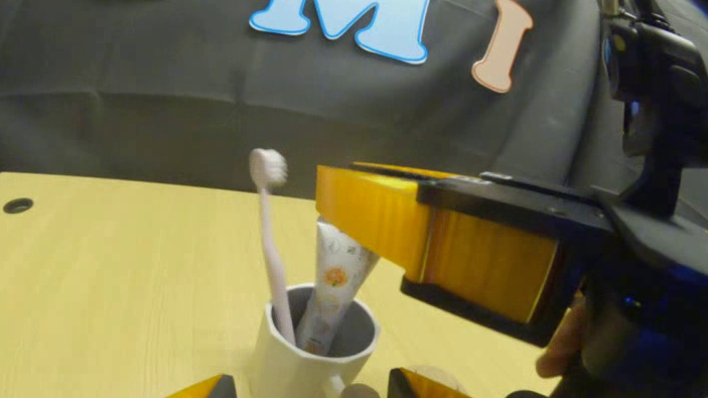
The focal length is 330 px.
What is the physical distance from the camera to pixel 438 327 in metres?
0.376

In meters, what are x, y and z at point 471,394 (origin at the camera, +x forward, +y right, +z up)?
(0.269, 0.136, -0.229)

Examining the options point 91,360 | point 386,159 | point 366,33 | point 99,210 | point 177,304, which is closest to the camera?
point 91,360

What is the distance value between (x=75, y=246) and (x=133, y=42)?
0.480 m

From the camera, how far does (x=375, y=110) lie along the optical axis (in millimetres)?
688

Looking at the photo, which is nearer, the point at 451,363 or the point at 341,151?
the point at 451,363

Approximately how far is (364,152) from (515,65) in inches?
20.84

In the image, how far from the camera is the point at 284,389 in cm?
17.7

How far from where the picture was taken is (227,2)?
19.53 inches

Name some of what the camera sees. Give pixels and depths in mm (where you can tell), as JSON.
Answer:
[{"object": "white cup", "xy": [298, 375], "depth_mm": 170}, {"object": "wooden desktop", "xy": [72, 319], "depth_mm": 189}, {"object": "printed toothpaste tube", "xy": [333, 284], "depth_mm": 193}, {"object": "toothbrush", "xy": [273, 249]}]

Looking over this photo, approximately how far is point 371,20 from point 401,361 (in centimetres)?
69.6

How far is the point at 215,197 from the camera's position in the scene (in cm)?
55.6

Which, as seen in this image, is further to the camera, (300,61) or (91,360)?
(300,61)

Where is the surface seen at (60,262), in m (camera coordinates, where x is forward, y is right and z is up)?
(0.248, -0.333, -0.071)

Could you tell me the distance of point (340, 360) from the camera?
0.550ft

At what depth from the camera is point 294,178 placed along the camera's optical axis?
69.9 cm

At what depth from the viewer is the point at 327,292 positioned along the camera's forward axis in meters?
0.195

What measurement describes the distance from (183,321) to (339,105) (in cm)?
55.8
